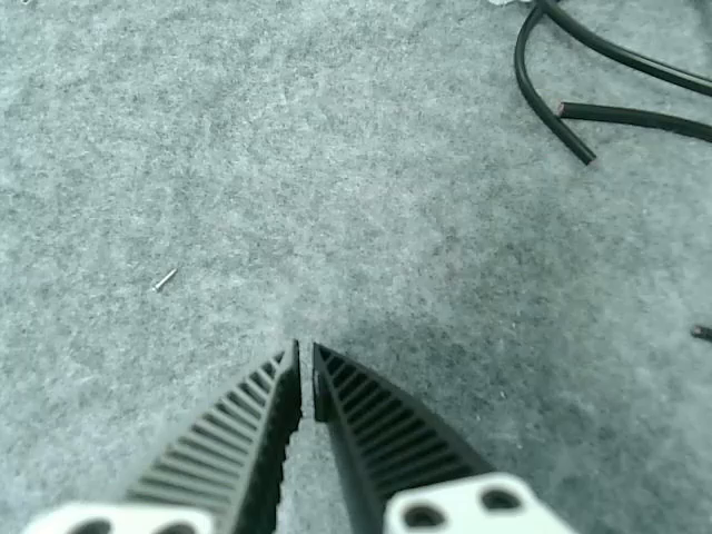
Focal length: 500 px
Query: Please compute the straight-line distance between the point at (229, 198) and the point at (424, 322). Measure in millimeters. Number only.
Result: 78
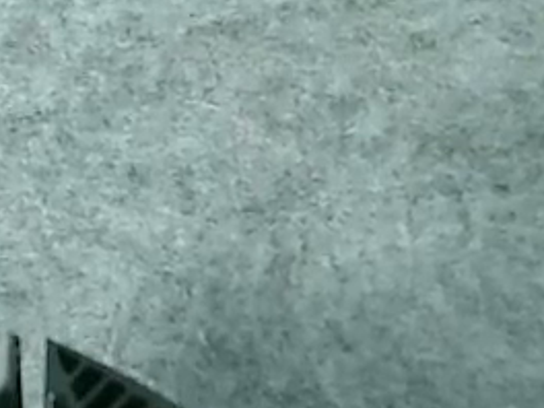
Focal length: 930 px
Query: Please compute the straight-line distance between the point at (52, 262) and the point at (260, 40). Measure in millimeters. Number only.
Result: 65
